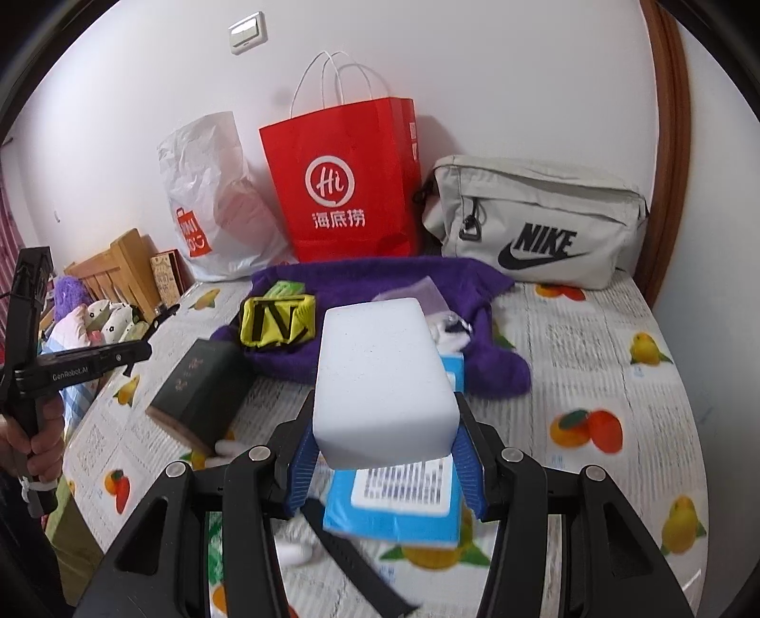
Q: which way should the grey Nike pouch move sideways to be horizontally centered in the image? one word please.
A: left
Q: The grey Nike pouch stays put; if you carried the white sponge block located at x=386, y=406 there, would you move it right or left across the image?
A: right
Q: Regarding the picture, is the grey Nike pouch down or up from the white sponge block located at x=386, y=406?
A: up
Q: camera-relative depth of the white sponge block located at x=386, y=406 versus the grey Nike pouch: farther or closer?
A: closer
Q: Looking at this image, is the white sponge block located at x=386, y=406 too wide for a gripper whose fingers open to 100 mm? Yes or no?
A: no
